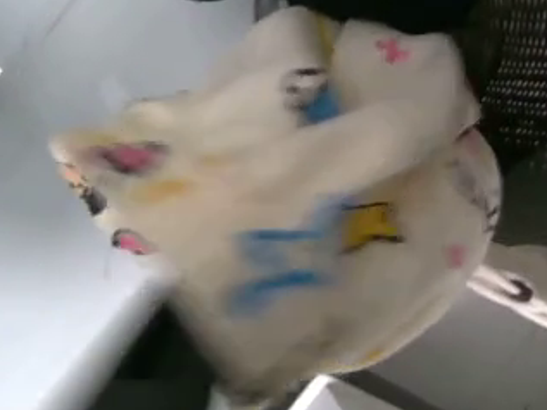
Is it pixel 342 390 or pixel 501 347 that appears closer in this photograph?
pixel 342 390

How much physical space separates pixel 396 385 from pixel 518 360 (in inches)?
10.18

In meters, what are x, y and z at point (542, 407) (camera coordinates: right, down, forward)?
(0.507, 0.385, 0.978)

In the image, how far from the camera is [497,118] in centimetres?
60.0

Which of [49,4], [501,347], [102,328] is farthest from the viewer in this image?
[501,347]

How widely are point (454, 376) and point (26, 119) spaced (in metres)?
0.702

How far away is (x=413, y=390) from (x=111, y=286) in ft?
1.584

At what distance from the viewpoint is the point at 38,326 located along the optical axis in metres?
0.622

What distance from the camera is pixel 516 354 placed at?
907 mm

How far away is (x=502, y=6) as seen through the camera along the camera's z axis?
0.611 meters

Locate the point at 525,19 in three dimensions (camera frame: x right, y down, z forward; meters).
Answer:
(0.285, -0.212, 0.601)

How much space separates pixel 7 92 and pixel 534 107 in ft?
1.698

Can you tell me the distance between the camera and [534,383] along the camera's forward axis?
3.108 feet

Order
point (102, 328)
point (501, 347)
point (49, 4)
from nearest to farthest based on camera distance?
point (49, 4)
point (102, 328)
point (501, 347)

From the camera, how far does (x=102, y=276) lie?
0.625 meters

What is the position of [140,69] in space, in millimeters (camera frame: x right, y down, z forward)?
(-125, -130, 569)

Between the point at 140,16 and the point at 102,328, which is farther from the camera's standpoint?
the point at 102,328

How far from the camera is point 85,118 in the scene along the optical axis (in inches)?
22.42

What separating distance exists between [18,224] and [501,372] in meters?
0.762

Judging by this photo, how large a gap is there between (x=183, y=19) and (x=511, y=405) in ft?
2.741

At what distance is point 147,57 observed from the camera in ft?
1.860

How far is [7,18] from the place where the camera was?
52.2cm
